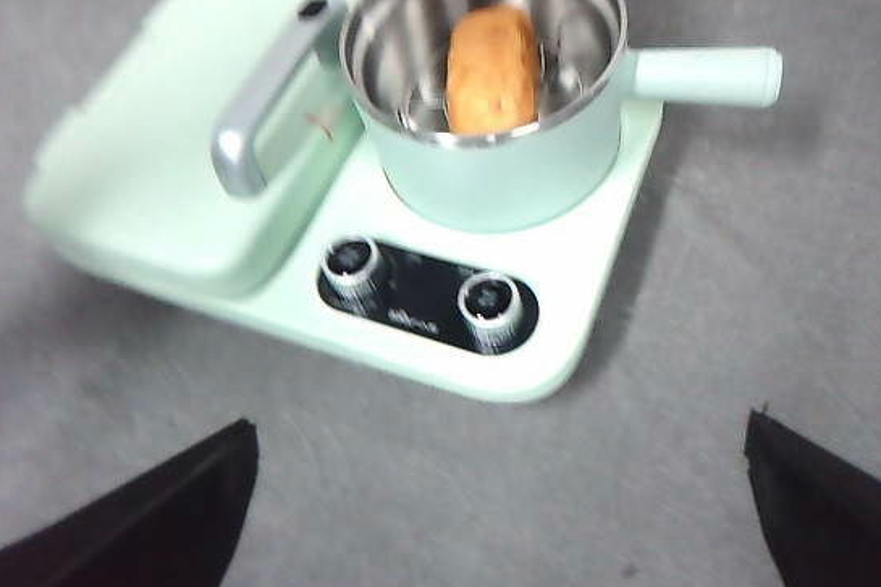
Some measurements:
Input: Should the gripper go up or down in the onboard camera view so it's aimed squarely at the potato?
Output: Up.
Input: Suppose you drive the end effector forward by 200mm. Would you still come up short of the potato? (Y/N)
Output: Y.
